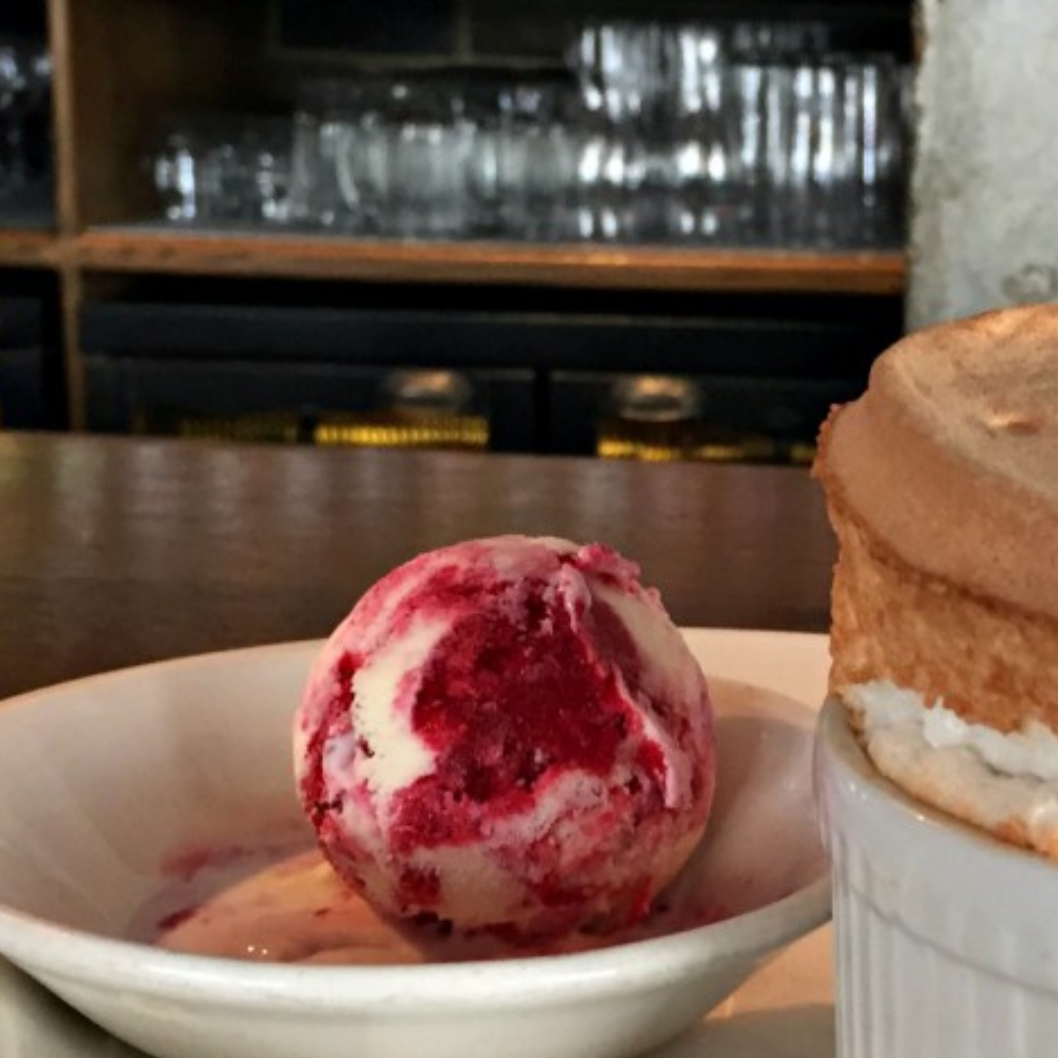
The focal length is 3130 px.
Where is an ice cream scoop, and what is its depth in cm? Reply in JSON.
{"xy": [506, 741], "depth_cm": 36.7}
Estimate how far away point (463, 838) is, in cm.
36.5
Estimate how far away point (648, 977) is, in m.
0.321
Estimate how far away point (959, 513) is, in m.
0.287
